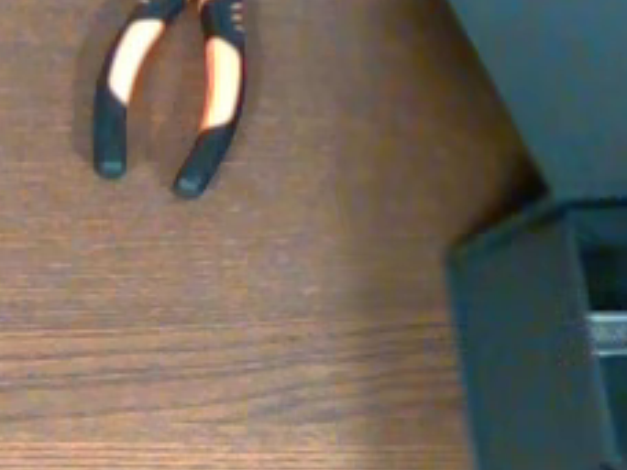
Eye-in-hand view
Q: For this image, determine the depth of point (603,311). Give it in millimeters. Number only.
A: 370
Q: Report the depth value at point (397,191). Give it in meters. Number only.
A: 0.362
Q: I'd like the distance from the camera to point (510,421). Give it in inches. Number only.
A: 12.7
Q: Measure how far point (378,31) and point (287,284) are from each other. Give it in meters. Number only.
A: 0.114
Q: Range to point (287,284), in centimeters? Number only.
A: 34.1
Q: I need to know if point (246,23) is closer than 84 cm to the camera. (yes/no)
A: yes
